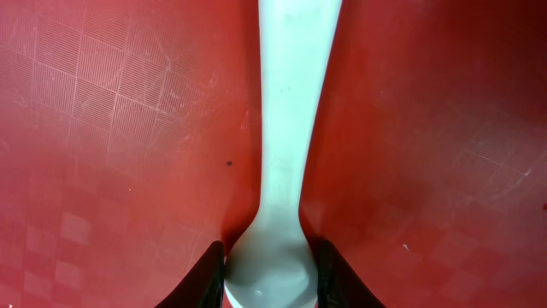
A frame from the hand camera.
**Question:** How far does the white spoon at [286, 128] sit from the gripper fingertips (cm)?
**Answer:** roughly 4.6 cm

